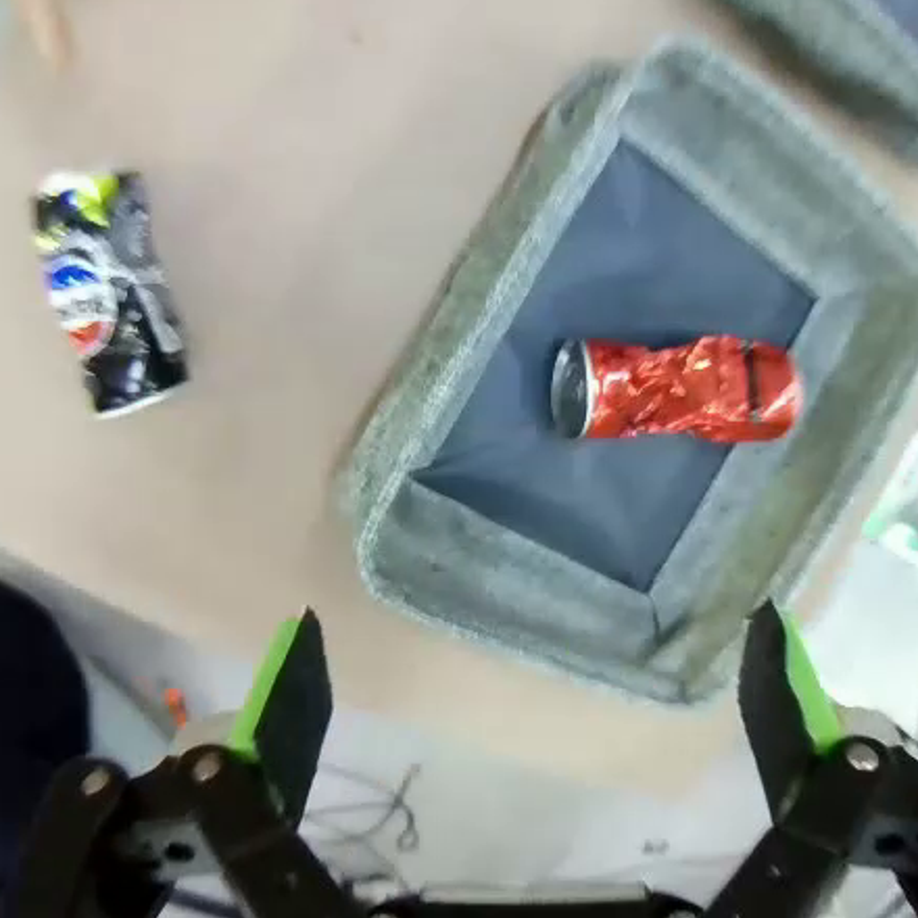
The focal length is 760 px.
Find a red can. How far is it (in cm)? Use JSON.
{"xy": [677, 387], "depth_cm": 36.6}
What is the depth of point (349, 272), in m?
0.361
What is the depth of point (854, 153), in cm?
40.2
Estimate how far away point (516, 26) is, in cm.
34.6
